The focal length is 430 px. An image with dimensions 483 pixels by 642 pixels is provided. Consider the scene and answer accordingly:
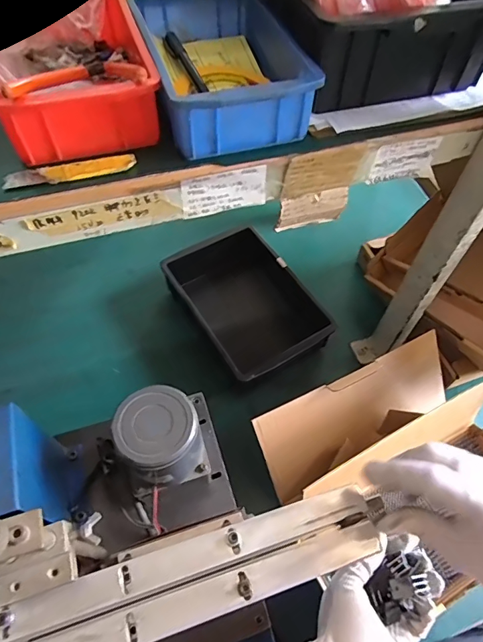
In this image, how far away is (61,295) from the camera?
881mm

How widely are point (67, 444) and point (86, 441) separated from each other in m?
0.020

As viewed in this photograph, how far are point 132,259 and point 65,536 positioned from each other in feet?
2.142

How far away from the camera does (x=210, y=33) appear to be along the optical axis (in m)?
0.467

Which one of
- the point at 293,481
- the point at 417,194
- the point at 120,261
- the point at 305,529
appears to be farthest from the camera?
the point at 417,194

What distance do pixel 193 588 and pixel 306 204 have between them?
0.372 m

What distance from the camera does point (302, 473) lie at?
2.063 ft

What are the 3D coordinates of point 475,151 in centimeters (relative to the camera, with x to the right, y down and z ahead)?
(26.4, -19.1, 47.3)

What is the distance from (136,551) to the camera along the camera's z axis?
0.377 metres

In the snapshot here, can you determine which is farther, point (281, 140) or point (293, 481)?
point (293, 481)

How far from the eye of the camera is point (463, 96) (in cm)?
43.6

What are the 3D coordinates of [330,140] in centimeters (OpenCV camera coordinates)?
(8.6, -17.2, 40.6)

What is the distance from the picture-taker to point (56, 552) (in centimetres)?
30.5

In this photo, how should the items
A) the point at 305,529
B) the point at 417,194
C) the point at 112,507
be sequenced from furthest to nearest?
1. the point at 417,194
2. the point at 112,507
3. the point at 305,529

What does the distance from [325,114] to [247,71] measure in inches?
4.06

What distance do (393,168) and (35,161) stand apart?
0.355 meters

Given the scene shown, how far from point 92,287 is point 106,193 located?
1.802 ft

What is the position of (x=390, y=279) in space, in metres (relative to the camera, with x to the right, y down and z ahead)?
(0.281, -0.078, 0.795)

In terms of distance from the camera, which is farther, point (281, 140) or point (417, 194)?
point (417, 194)

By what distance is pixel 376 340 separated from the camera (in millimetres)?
790

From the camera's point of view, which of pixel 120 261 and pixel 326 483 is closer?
pixel 326 483

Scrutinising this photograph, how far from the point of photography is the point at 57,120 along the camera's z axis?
0.350m

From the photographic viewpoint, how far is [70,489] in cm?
46.4
